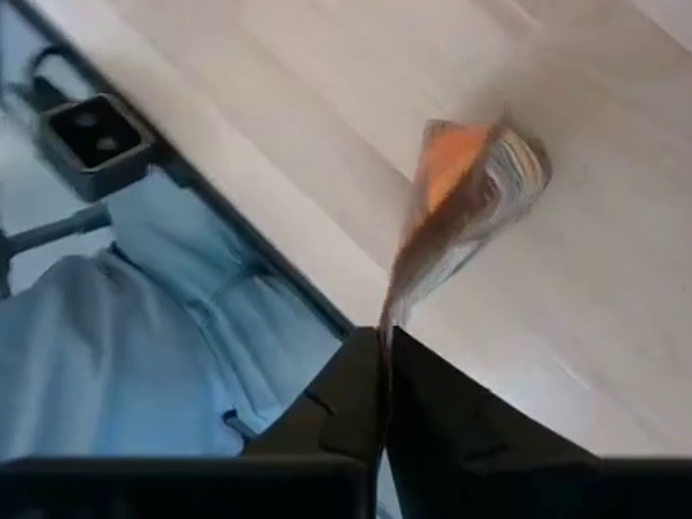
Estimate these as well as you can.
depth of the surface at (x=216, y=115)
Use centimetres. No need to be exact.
That's 26 centimetres.

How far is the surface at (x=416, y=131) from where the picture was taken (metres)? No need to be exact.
The camera is 0.20 metres from the surface at (x=416, y=131).

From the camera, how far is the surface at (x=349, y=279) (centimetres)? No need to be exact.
Close to 26 centimetres.

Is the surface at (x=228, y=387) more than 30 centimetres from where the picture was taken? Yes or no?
yes

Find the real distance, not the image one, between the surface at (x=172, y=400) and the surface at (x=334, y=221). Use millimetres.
560 millimetres or so.

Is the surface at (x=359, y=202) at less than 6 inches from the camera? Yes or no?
no

